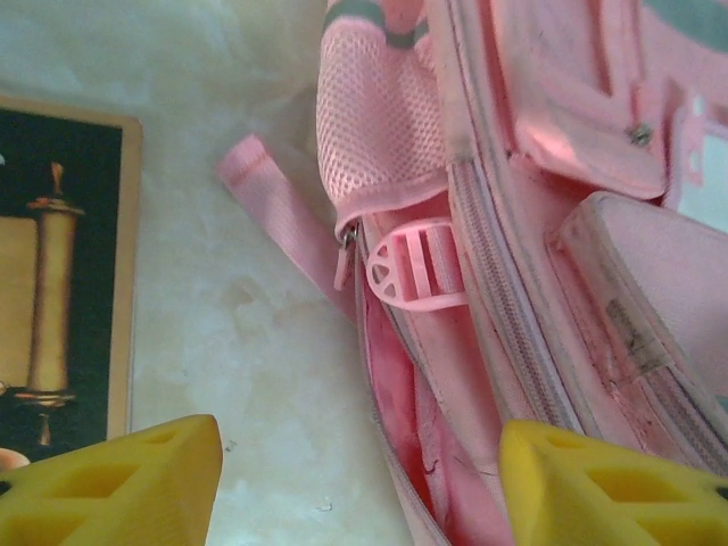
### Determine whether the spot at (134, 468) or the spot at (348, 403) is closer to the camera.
the spot at (134, 468)

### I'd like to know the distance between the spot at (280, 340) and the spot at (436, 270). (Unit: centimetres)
8.6 cm

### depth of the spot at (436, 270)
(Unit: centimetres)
16.4 cm

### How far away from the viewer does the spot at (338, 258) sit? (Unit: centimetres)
21.9 cm

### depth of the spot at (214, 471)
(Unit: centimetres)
9.2 cm

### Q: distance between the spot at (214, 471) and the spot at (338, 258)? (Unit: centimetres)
13.8 cm

